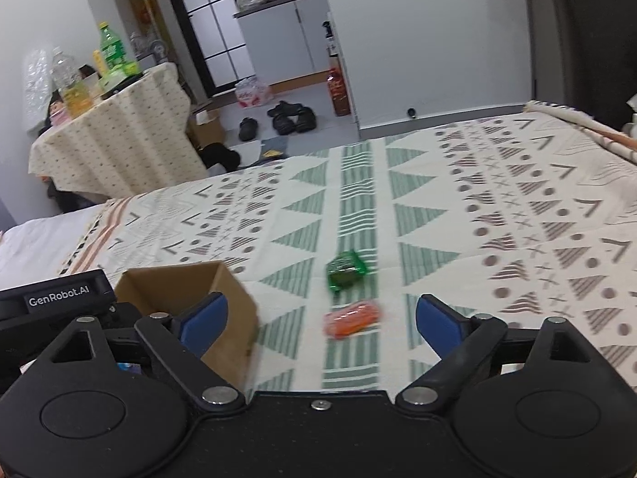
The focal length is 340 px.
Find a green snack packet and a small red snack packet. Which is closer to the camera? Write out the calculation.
Green snack packet: at (345, 269), depth ≈ 36.6 cm
Small red snack packet: at (348, 321), depth ≈ 32.2 cm
Compare the depths: 32.2 < 36.6
Closer: small red snack packet
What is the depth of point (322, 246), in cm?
45.2
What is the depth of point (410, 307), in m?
0.331
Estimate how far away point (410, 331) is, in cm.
30.8
